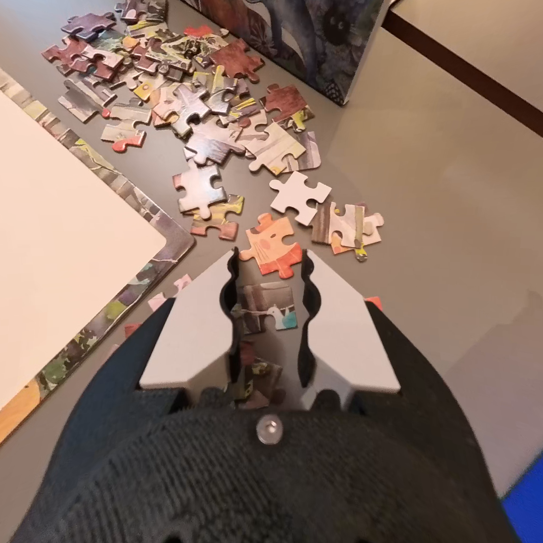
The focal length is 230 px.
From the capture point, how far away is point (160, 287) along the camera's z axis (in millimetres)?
152

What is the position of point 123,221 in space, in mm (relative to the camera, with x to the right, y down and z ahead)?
(-104, -35, 160)

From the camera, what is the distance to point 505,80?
7.28 inches

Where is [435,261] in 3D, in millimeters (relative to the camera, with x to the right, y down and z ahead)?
(112, -7, 155)

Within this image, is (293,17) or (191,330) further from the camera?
(293,17)

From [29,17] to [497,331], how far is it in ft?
1.44

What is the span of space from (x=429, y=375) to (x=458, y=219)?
0.15 m

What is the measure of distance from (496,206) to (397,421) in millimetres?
189

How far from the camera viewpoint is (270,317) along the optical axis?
0.485 ft

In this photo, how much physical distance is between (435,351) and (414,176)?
0.12 m

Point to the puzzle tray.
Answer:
[138,191]

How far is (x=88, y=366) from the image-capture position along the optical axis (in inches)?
5.52

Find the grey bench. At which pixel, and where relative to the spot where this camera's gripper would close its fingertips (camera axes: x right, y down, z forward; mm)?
[426,164], offset (115, -65, 17)

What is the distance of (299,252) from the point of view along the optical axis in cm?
15.6

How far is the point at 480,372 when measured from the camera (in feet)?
0.46

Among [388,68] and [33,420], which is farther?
[388,68]

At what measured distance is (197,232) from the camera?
0.16 m

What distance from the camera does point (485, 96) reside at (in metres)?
0.18

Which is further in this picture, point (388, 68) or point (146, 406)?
point (388, 68)
